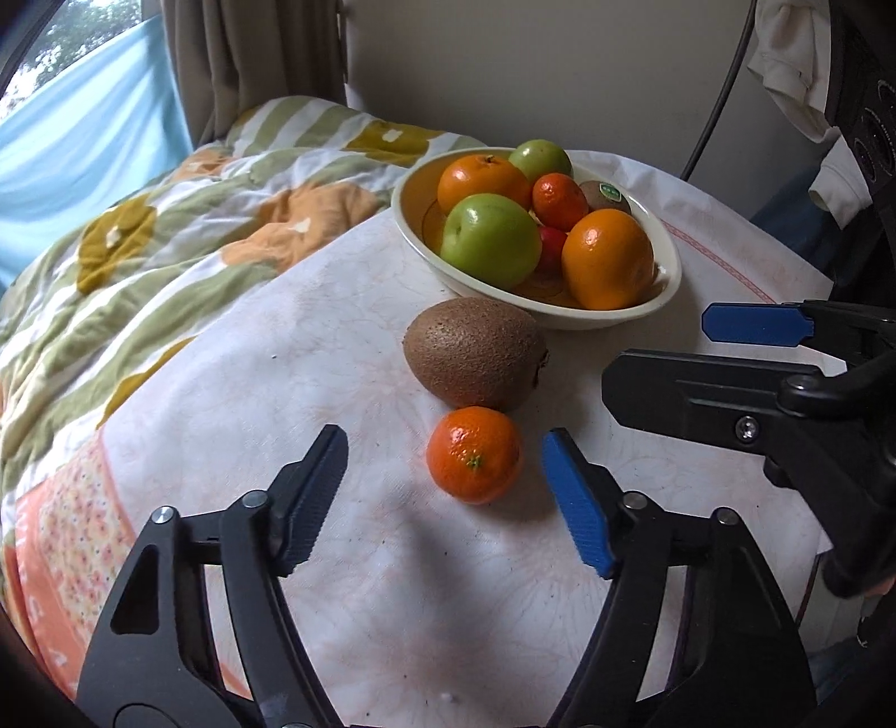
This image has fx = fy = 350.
(1) Given the cream bowl and the small orange mandarin, return the one farther from the camera.
Solution: the cream bowl
(2) What distance is there between the brown kiwi @ (475, 360) and the small orange mandarin @ (475, 453)?
Solution: 1.4 inches
(3) Find the true width of the small orange mandarin.
Solution: 1.4 inches
